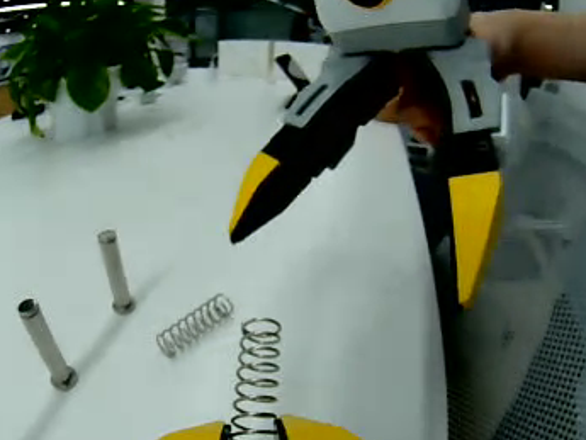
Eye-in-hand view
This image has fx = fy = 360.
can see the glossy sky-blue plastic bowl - NO.
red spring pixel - No red spring in this image.
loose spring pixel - <196, 325>
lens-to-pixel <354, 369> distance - 19.9 cm.
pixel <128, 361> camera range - 18.5 cm.
